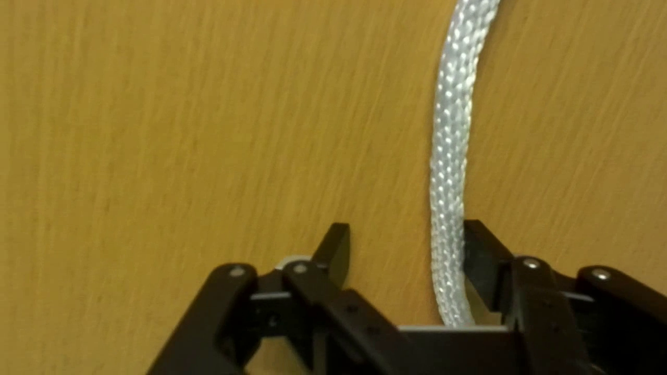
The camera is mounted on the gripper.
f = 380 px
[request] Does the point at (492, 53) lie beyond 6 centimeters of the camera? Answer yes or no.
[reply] yes
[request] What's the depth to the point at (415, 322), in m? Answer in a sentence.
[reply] Along the camera's viewing axis, the point at (415, 322) is 0.175 meters out.
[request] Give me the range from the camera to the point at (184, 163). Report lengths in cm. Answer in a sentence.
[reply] From the viewpoint of this photo, the point at (184, 163) is 14.2 centimeters away.
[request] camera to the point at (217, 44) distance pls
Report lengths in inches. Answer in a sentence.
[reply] The camera sees the point at (217, 44) at a depth of 5.1 inches.
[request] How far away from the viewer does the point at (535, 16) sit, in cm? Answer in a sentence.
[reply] The point at (535, 16) lies at roughly 13.9 centimeters from the camera.
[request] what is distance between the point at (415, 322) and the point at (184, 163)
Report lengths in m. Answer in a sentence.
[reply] Measured point to point, the point at (415, 322) and the point at (184, 163) are 0.121 meters apart.
